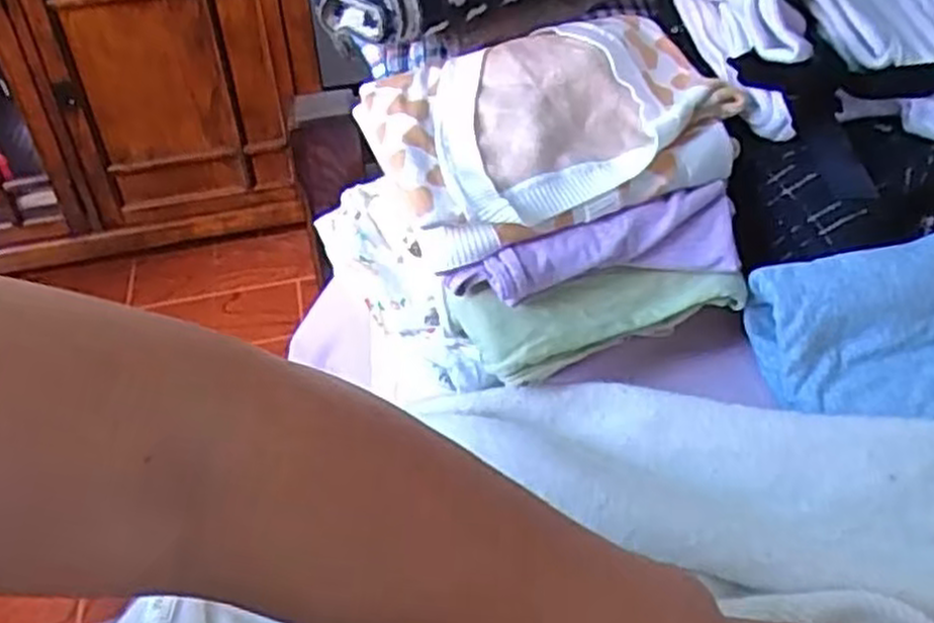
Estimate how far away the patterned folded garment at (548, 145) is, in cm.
53.6
